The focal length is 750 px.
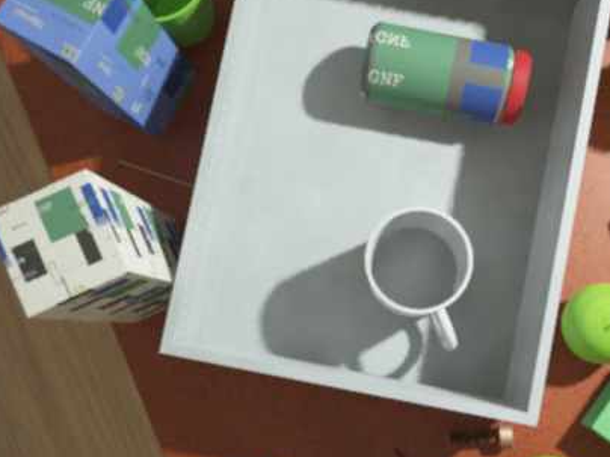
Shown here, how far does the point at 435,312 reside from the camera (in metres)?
0.612

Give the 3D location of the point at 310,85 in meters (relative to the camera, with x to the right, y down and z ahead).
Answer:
(0.007, -0.137, 0.740)

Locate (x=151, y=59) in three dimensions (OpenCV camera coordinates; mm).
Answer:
(-125, -139, 652)

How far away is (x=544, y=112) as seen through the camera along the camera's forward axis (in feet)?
2.341

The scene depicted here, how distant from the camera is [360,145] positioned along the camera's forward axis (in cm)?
72.7

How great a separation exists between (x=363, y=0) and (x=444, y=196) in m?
0.208

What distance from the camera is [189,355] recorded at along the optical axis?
0.598 m

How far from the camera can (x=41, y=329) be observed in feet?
4.905

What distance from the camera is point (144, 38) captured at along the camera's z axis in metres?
0.622

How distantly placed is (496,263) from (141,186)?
34.6 centimetres

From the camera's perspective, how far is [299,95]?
2.428 feet

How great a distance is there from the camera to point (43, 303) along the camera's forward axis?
1.694ft
